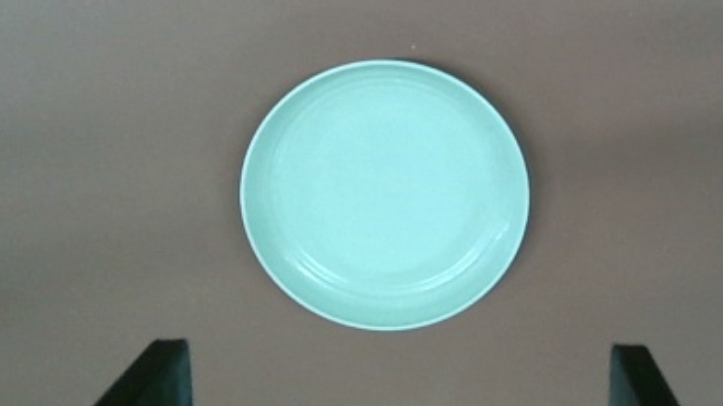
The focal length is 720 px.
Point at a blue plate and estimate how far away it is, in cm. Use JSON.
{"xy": [382, 176], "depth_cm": 50.2}
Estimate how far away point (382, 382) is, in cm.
55.1
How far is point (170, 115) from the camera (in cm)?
49.8
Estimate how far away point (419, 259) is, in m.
0.516
